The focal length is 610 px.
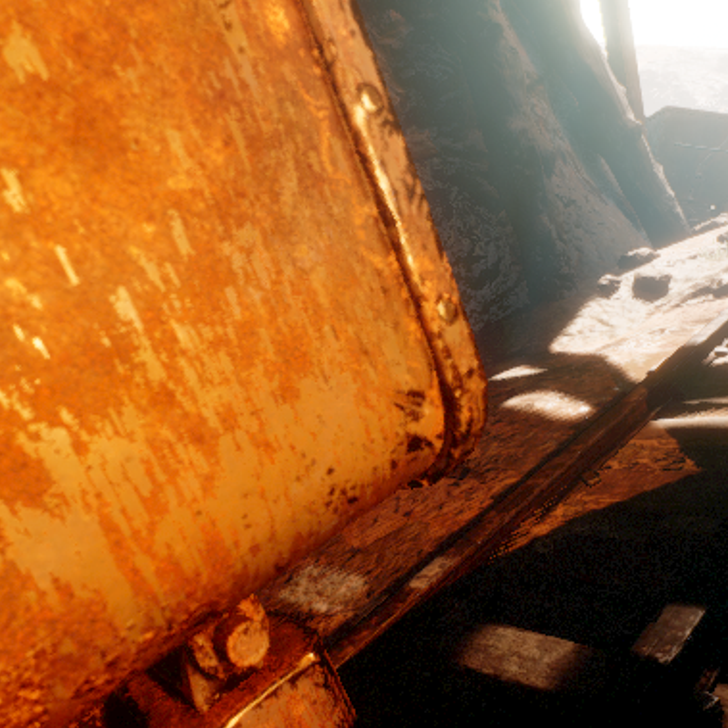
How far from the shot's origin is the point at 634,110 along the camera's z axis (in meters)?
6.75

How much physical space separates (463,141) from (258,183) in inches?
195

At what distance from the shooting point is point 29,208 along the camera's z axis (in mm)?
458

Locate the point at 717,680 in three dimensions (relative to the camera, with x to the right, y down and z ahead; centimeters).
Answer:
(67, 60, 108)

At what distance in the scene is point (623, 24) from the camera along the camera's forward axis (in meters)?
6.60

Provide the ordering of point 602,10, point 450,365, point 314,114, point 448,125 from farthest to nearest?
point 602,10, point 448,125, point 450,365, point 314,114

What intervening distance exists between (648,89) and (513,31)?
178 ft

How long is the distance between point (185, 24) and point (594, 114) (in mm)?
6145

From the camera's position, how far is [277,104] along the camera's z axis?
23.4 inches

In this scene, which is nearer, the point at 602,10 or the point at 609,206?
the point at 609,206

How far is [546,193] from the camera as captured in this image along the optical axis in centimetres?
500

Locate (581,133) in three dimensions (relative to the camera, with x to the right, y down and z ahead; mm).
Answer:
(2107, -2189, 6130)

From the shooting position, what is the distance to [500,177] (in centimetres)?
509

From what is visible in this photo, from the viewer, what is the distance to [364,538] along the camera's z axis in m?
2.29

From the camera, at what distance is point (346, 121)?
0.64 metres

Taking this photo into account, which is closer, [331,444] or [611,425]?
[331,444]

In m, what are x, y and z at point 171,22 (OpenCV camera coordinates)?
(-0.16, -0.28, 0.54)

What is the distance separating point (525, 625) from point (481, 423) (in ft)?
3.43

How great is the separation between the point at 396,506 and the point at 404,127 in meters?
3.31

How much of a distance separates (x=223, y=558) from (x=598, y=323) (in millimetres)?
4509

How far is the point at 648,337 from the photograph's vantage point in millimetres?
3581

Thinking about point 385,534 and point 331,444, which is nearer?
point 331,444

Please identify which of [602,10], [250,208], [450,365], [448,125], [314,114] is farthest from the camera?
[602,10]
